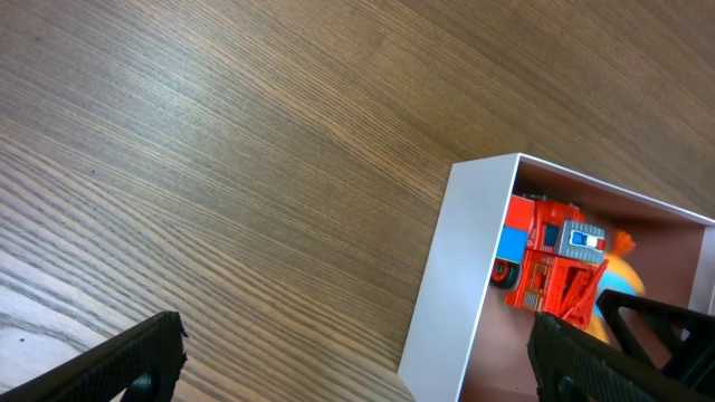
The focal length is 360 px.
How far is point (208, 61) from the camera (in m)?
0.276
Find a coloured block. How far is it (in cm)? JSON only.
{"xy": [512, 240], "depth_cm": 26.7}
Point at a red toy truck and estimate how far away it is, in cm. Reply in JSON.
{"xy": [550, 262], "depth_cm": 26.0}
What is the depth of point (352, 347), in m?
0.303
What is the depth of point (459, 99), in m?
0.320
